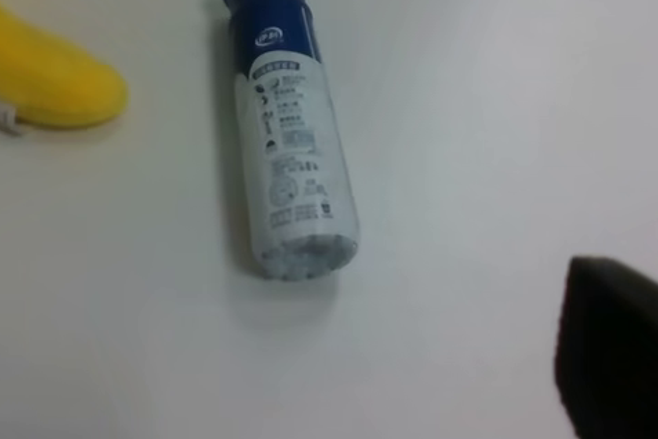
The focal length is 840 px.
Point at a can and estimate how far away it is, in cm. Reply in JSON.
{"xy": [287, 126], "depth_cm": 38.3}
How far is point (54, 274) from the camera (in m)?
0.386
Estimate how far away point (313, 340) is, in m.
0.378
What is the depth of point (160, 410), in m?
0.355
